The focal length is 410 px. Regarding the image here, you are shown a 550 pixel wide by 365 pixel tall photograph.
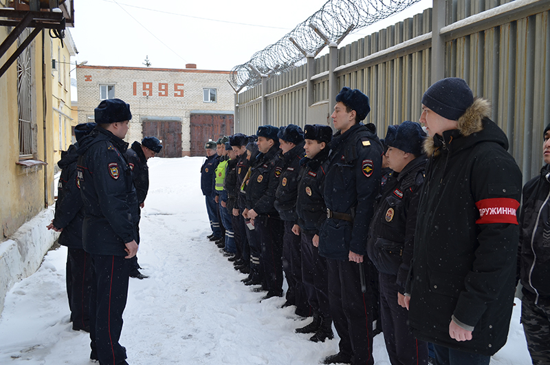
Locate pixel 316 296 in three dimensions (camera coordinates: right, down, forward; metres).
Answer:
(0.40, 1.09, 3.92)

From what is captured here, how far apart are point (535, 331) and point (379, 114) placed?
10.7 ft

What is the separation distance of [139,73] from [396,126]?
92.7 feet

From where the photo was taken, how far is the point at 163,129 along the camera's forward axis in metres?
28.8

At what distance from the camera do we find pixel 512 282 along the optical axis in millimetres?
1795

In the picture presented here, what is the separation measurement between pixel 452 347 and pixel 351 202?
1.48 metres

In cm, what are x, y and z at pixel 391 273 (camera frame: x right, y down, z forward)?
(74, 58, 258)

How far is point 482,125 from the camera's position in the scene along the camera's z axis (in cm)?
182

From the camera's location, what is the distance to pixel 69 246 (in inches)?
152

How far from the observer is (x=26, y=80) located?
6629 millimetres

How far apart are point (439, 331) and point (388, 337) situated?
0.94 m

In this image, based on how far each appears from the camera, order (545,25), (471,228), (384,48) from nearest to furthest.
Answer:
(471,228) → (545,25) → (384,48)

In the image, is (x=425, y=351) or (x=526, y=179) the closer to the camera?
(x=425, y=351)

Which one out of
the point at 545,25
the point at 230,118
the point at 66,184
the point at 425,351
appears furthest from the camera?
the point at 230,118

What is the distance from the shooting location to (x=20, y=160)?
618cm

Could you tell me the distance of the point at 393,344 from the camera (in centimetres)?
266

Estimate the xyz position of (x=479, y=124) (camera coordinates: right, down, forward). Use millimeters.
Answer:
(907, -258, 1812)

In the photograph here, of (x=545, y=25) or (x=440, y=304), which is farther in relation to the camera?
(x=545, y=25)

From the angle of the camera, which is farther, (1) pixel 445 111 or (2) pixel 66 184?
(2) pixel 66 184

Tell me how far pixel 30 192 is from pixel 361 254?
5.69 m

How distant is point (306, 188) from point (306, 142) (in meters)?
0.44

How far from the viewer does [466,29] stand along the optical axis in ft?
12.5

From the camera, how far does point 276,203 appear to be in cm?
440
